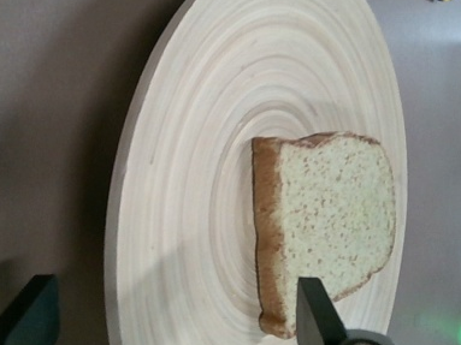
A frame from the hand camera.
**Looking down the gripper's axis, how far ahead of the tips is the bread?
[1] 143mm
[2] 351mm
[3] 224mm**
[1]

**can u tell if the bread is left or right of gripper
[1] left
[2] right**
[2]

